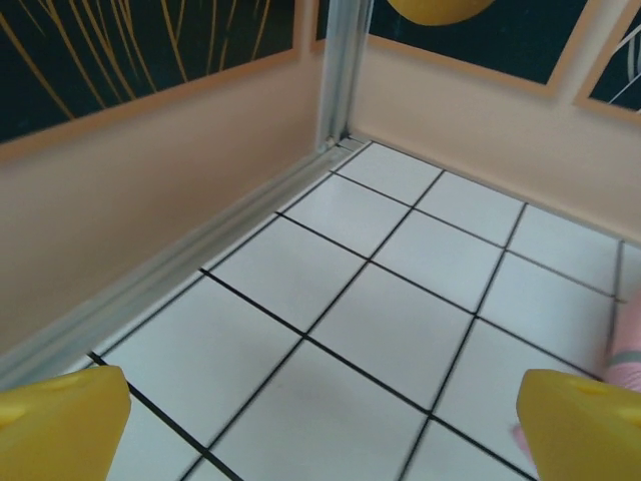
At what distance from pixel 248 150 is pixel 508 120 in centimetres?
29.7

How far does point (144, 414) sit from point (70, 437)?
18.7 centimetres

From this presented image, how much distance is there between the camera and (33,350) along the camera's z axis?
0.258 meters

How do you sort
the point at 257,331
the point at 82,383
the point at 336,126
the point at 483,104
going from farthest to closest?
the point at 336,126, the point at 483,104, the point at 257,331, the point at 82,383

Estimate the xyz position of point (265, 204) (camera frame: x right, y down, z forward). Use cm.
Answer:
(-5.3, -3.8, 40.2)

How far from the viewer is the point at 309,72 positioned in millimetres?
480

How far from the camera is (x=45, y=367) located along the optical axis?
25.3 cm

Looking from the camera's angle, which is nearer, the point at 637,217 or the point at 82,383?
the point at 82,383

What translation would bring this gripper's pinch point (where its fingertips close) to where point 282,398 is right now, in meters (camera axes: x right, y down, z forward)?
(-0.024, 0.066, 0.161)

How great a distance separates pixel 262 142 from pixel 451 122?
0.765 ft

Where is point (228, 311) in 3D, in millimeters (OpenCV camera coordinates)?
(-68, 52, 301)

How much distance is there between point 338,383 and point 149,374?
0.124 m

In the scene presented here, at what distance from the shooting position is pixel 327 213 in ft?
1.310

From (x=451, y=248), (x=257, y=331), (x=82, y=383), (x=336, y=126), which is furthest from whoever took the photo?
(x=336, y=126)

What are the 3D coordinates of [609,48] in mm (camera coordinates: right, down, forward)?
(276, -184, 373)

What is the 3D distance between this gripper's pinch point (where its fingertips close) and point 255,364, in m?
0.189

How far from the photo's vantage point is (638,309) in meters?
0.285

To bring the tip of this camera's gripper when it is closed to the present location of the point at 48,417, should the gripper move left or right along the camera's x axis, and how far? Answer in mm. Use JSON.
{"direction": "left", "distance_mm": 49}

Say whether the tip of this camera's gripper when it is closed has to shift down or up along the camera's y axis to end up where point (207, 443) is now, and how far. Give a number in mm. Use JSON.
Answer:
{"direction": "down", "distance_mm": 83}

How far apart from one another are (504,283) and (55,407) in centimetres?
35.3

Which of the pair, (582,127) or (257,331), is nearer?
(257,331)

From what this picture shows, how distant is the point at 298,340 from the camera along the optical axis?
0.288 metres

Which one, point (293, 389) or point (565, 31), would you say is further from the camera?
point (565, 31)

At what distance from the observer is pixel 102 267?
32.0cm

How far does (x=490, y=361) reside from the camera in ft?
0.952

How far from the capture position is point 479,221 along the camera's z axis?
41.5cm
